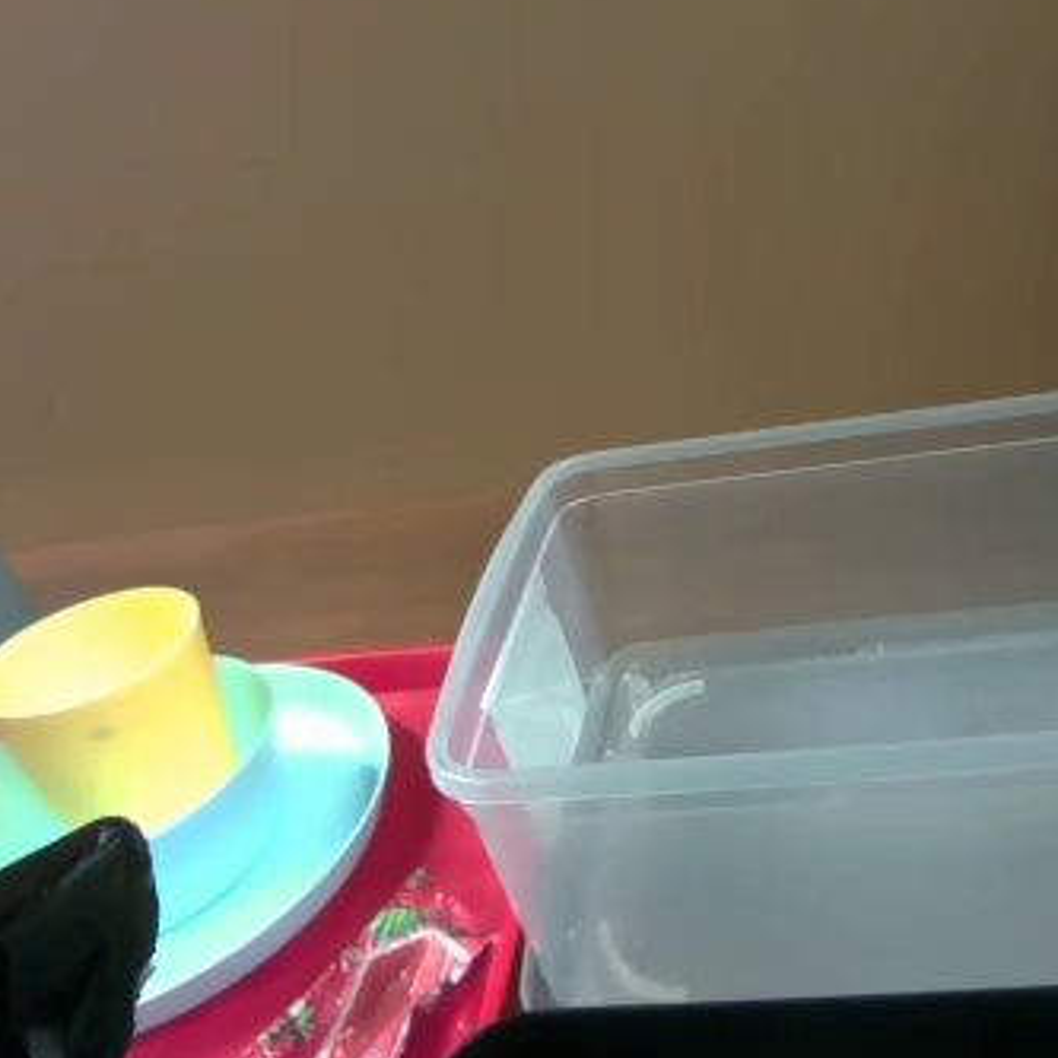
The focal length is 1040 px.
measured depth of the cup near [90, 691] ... 0.346 metres
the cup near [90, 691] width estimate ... 0.068 metres
